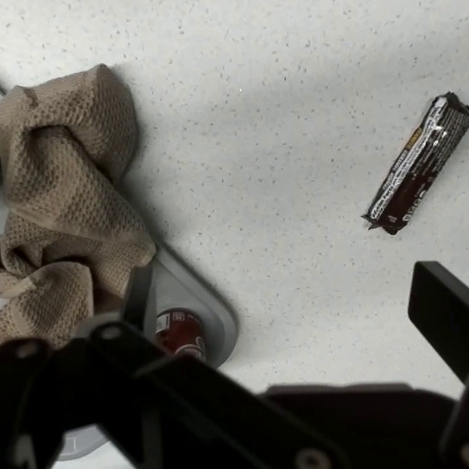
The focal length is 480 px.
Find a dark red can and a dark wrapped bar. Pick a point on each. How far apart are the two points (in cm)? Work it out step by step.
Dark red can: at (182, 333), depth ~ 44.8 cm
Dark wrapped bar: at (421, 163), depth ~ 39.5 cm
Gap in the image plane ~ 25.1 cm
Depth gap = 44.8 - 39.5 = 5.3 cm
Total distance = sqrt(gap in the image plane**2 + depth gap**2) = sqrt(25.1**2 + 5.3**2) = 25.7 cm
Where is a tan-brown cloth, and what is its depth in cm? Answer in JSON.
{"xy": [66, 169], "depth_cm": 35.6}
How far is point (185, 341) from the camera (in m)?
0.44
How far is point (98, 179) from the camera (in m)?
0.36
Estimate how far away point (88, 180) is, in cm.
35.4
